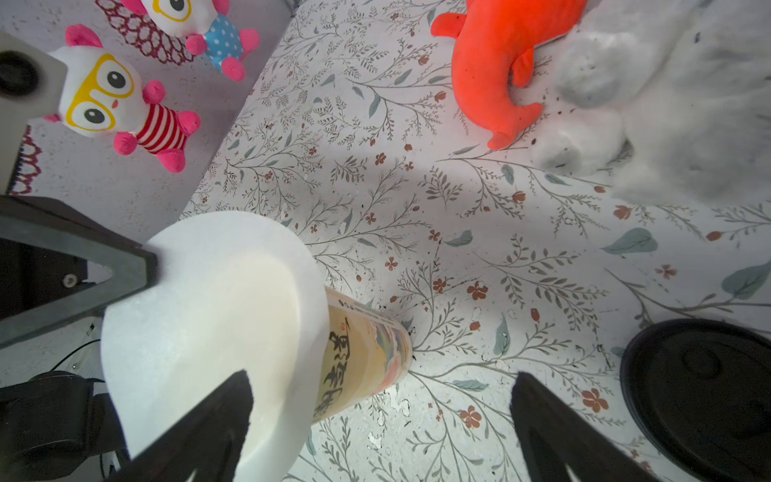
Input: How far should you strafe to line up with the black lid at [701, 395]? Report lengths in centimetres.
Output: I'd say 19.4 centimetres right.
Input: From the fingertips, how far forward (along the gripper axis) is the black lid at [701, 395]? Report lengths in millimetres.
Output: Around 46 millimetres to go.
